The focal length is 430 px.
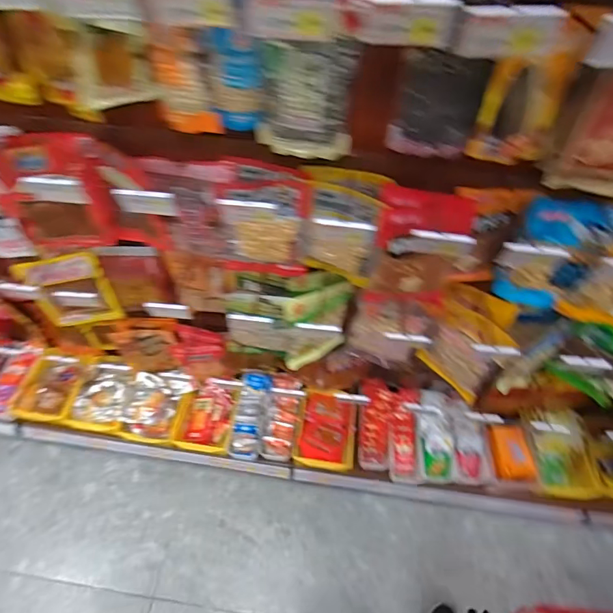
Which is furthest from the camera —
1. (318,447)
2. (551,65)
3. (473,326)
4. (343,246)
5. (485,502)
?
(485,502)

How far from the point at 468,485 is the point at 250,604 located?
0.77 meters

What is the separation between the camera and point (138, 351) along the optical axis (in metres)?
1.28

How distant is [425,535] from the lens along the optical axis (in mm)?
1428

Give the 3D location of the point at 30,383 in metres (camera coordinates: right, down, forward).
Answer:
(-0.914, 0.255, 1.407)

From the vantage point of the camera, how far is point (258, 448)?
1.31m

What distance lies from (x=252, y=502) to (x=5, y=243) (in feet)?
3.55

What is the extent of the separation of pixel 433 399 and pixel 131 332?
0.99 metres

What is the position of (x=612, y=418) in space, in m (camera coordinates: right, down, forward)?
(0.836, 0.307, 1.162)

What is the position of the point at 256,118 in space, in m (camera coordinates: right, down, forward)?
(-0.083, -0.313, 0.708)

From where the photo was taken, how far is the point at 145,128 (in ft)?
2.51

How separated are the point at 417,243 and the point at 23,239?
80.7cm

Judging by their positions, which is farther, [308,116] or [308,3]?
[308,116]

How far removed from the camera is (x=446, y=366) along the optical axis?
1076mm

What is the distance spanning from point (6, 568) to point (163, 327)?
0.89 m

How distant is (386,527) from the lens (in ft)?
4.72

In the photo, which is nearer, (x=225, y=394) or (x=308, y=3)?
(x=308, y=3)

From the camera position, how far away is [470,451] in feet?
4.38

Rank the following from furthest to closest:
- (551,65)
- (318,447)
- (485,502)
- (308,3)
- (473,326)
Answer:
1. (485,502)
2. (318,447)
3. (473,326)
4. (551,65)
5. (308,3)

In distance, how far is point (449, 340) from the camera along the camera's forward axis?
103.5cm

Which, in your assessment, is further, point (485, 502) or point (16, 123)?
point (485, 502)

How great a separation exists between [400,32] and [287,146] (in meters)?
0.32

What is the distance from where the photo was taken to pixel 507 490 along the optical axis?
4.610 feet
